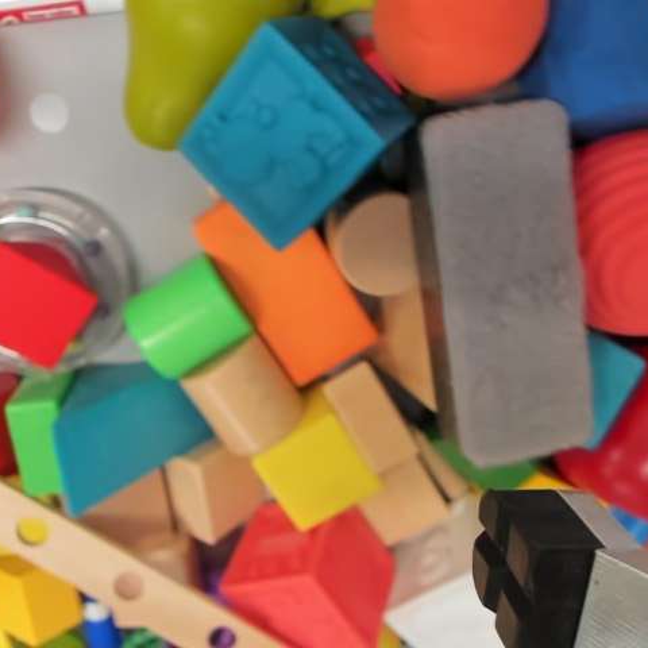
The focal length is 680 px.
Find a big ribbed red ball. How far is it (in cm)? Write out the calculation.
Location: (618, 168)
Edge pixels: (616, 137), (616, 332)
Size in pixels = 332 - 137 = 195 px
Real size ~ 7.4 cm
Depth = focal length * real size / size in pixels = 680 * 7.4 / 195 = 25.8 cm
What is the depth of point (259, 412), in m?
0.301
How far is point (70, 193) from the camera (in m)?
0.308
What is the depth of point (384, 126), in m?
0.227
